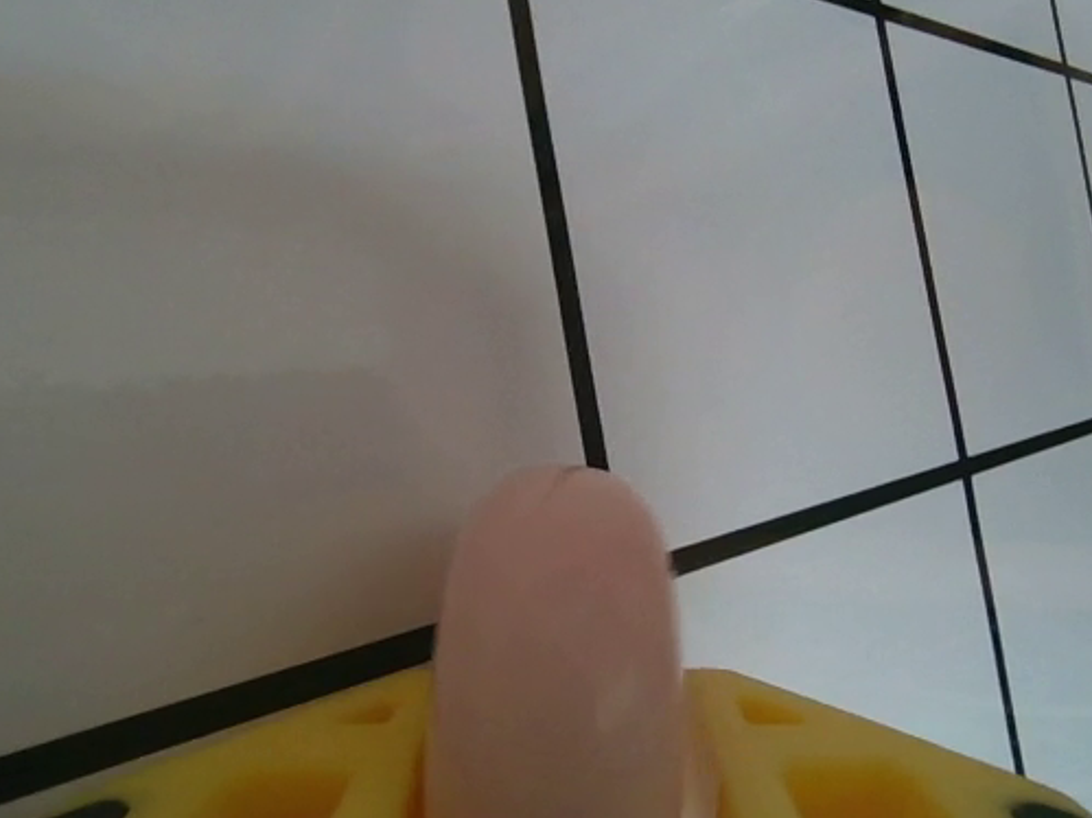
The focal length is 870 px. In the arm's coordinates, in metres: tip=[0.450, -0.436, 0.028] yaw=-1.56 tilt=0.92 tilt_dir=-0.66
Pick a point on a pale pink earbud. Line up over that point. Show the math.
Pale pink earbud: at (559, 598)
Spot straight below the gripper: (568, 709)
Gap right in the picture ≈ -0.012 m
Gap up in the picture ≈ 0.012 m
Picture right, in the arm's axes = (cos(yaw), sin(yaw)) = (cos(-1.56), sin(-1.56)) = (0.011, -1.000)
Picture up, in the arm's axes = (-sin(yaw), cos(yaw)) = (1.000, 0.011)
Move = gap right × picture right + gap up × picture up = -0.012 × (0.011, -1.000) + 0.012 × (1.000, 0.011) = (0.012, 0.012) m
Target = tip + move = (0.450, -0.436) + (0.012, 0.012) = (0.462, -0.424) m
Length of the move = √(0.012² + 0.012²) = 0.017 m
Lined up before the move (within 0.02 m)? 0.017 < 0.02, so yes
